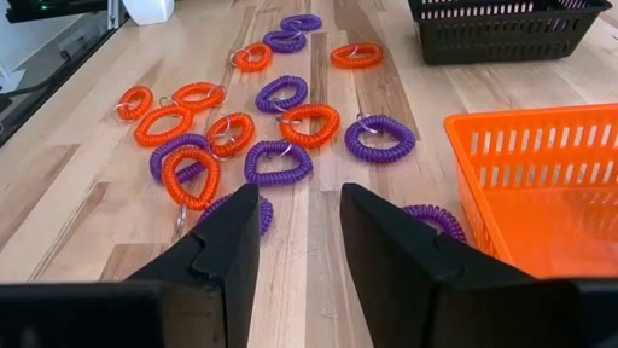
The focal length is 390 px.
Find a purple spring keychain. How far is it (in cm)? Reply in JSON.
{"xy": [373, 123], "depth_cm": 32.4}
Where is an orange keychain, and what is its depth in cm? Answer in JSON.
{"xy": [308, 111], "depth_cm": 35.1}
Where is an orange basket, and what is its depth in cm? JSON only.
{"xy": [553, 178], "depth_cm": 24.3}
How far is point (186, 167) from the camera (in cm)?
30.9
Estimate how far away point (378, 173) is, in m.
0.287
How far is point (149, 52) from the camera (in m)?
0.540
